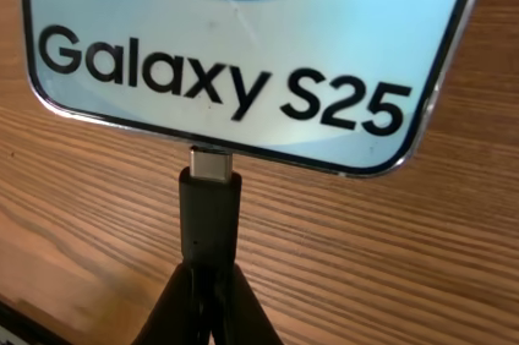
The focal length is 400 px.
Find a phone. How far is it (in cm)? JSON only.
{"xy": [250, 34], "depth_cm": 6.1}
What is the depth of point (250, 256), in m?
0.28
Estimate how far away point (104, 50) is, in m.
0.07
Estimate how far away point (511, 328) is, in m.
0.20
